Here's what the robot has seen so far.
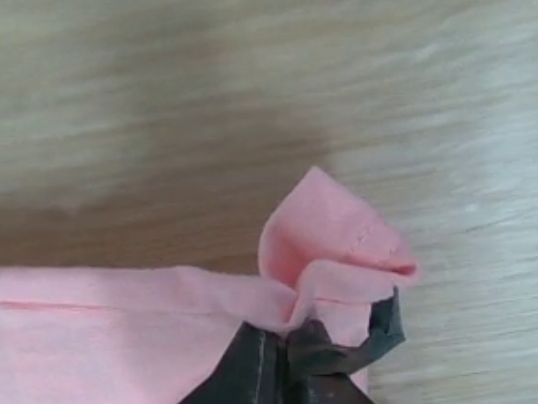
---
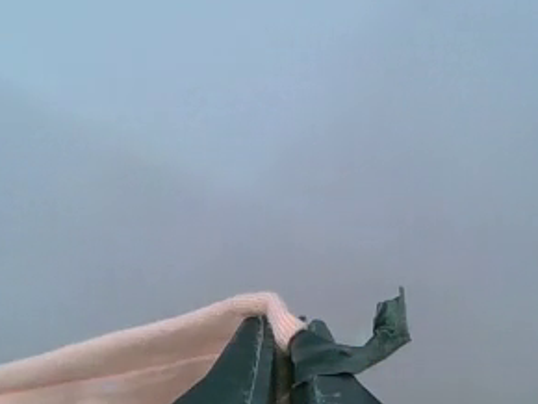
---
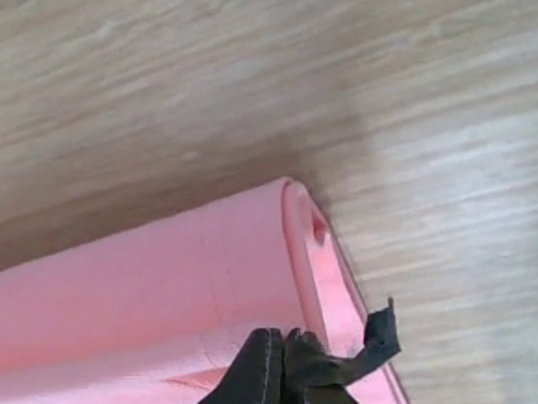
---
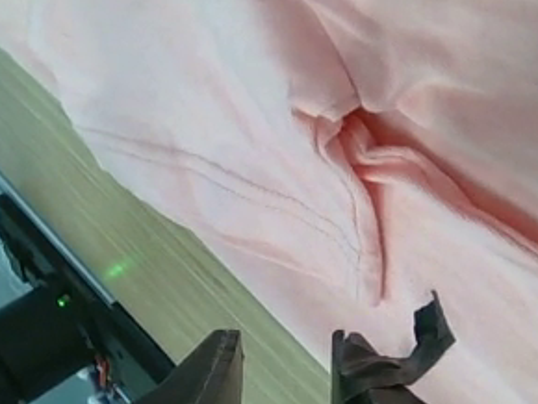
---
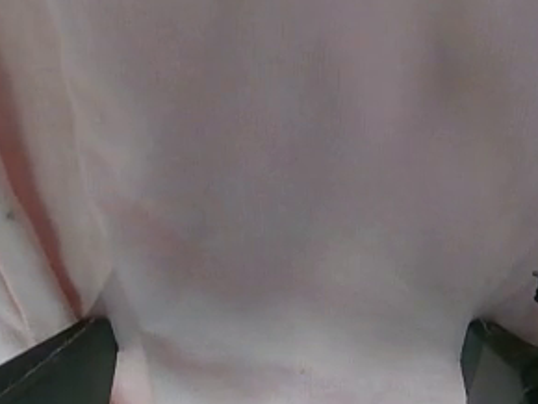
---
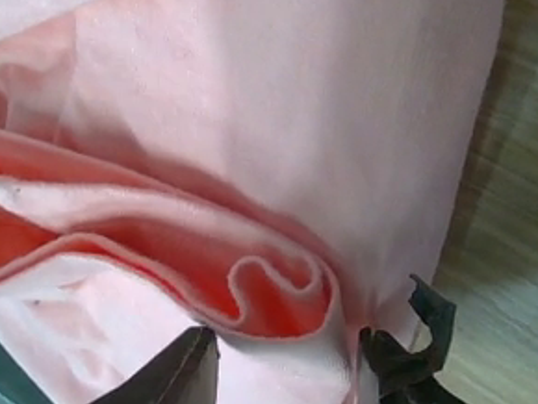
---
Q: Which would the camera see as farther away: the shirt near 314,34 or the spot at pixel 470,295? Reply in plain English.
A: As for the shirt near 314,34 and the spot at pixel 470,295, the farther away is the spot at pixel 470,295.
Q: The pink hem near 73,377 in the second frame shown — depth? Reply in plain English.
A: Measured from the camera, the pink hem near 73,377 in the second frame shown is 9.4 inches away.
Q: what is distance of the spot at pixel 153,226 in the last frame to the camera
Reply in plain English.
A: The depth of the spot at pixel 153,226 in the last frame is 6.1 inches.
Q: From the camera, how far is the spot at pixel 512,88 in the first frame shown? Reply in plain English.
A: From where the picture was taken, the spot at pixel 512,88 in the first frame shown is about 7.0 inches away.
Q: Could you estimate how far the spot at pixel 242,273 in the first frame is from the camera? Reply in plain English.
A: The z-distance from the camera to the spot at pixel 242,273 in the first frame is 7.5 inches.
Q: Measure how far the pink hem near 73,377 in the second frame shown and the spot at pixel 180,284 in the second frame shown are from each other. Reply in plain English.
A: The segment joining the pink hem near 73,377 in the second frame shown and the spot at pixel 180,284 in the second frame shown has a length of 15.7 inches.
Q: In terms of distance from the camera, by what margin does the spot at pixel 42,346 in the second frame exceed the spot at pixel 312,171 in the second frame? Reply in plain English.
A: The difference in camera distance, the spot at pixel 42,346 in the second frame minus the spot at pixel 312,171 in the second frame, is 7.5 inches.
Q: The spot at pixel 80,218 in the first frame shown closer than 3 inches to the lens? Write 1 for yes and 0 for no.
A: 0
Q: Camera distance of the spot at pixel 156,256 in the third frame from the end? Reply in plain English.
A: The spot at pixel 156,256 in the third frame from the end is at a depth of 14.1 inches.
